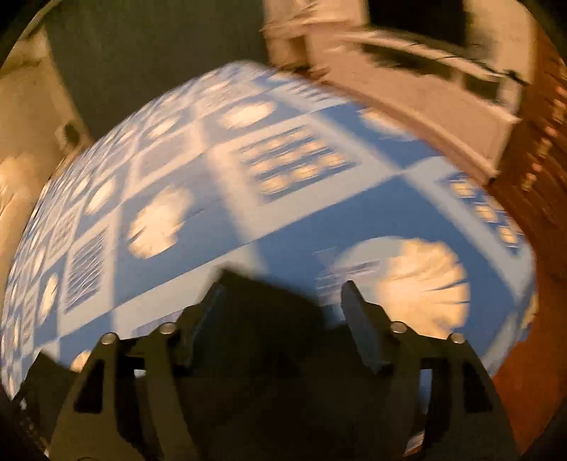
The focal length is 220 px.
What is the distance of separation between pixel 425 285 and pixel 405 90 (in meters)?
1.358

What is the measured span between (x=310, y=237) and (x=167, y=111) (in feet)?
2.782

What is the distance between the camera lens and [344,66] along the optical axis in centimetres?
132.6

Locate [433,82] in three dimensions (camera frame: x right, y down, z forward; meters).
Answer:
(0.787, -0.770, 0.747)

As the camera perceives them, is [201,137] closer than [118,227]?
No

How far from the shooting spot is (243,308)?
18.6 centimetres

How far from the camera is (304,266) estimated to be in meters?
0.205

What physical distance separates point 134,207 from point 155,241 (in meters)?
0.132

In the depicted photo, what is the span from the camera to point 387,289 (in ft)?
0.570

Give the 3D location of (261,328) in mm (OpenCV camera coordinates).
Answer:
(-19, 84, 170)

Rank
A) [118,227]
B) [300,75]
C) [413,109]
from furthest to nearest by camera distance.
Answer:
[300,75], [413,109], [118,227]

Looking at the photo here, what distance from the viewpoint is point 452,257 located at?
17.2 centimetres

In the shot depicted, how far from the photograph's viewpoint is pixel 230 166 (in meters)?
0.328

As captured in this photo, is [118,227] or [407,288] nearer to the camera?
[407,288]

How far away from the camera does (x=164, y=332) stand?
0.069 m

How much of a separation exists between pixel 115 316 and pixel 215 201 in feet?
0.713

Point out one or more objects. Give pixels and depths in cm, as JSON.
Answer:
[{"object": "pants", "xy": [255, 294], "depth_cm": 19.6}]

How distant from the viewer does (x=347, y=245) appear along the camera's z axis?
208 mm
